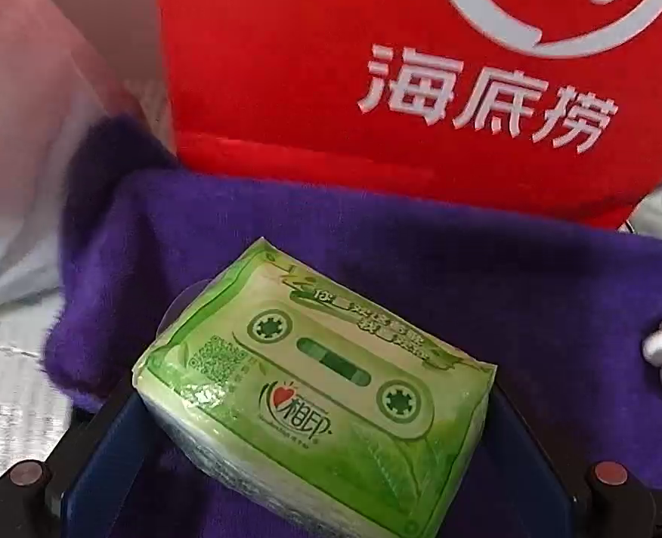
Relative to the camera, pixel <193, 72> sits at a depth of 14 cm.
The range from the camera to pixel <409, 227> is 19 cm.
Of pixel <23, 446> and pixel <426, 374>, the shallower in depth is pixel <426, 374>.
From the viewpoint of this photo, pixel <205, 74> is 14 cm away.
